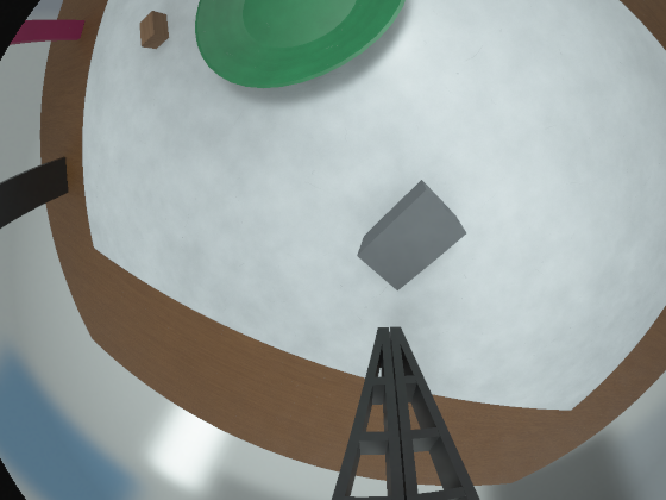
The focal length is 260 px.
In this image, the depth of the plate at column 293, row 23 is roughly 14.3 centimeters.
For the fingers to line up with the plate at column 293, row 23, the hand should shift 6.8 centimeters to the left.
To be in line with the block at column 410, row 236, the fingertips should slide 2.3 centimeters to the right.
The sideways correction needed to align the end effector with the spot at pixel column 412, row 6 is 2.8 centimeters to the right.
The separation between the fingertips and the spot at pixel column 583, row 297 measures 27.1 centimeters.
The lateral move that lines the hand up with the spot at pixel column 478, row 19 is 8.1 centimeters to the right.
